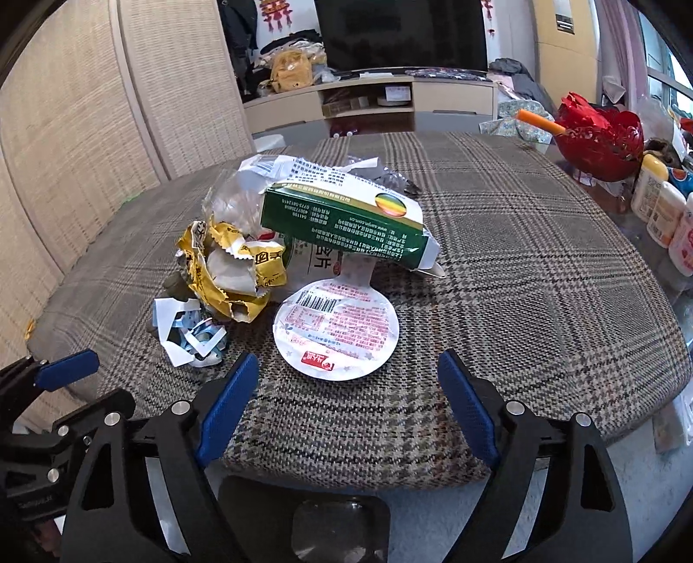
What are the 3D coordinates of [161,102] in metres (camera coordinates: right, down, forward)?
(-0.574, -0.568, 0.533)

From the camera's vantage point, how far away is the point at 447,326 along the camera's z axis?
15.5 centimetres

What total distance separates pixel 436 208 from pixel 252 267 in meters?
0.190

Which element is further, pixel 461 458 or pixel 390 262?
pixel 390 262

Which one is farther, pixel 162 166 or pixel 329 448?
pixel 162 166

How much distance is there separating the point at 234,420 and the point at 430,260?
131mm

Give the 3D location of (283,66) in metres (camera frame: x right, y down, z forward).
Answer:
(-0.358, -1.246, 1.108)

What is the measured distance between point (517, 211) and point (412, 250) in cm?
17.2

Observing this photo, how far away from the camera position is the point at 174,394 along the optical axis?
0.476 feet

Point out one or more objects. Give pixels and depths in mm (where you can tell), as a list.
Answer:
- round white foil lid [336,331]: 143 mm
- red basket [602,139]
- crumpled yellow wrapper [234,269]: 138 mm
- green carton [347,221]: 144 mm

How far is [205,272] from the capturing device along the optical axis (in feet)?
0.455

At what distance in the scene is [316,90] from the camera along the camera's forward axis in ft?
3.832

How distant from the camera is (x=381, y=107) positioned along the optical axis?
125.6cm

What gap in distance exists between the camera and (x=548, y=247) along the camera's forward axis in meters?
0.185

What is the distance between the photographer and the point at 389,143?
1.336ft

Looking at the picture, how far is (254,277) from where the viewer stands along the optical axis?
0.136 metres

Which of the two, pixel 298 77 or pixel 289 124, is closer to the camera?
pixel 298 77

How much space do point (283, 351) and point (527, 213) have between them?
0.261 m
